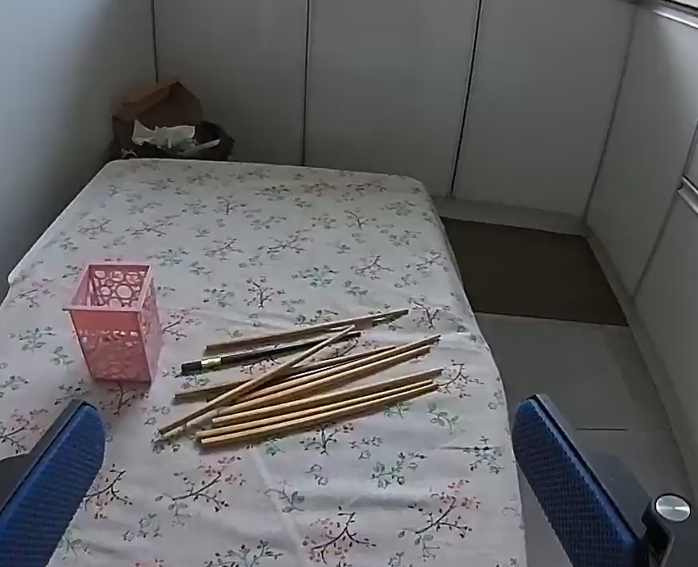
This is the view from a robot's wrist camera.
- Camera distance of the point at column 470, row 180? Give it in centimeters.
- roughly 129.8 cm
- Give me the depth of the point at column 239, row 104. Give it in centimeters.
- roughly 121.2 cm
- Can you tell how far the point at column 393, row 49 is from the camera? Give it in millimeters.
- roughly 1103 mm
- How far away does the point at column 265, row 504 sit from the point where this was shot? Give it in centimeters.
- roughly 38.5 cm
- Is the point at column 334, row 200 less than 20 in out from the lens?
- no
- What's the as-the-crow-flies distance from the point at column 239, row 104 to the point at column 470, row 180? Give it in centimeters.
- roughly 63.8 cm
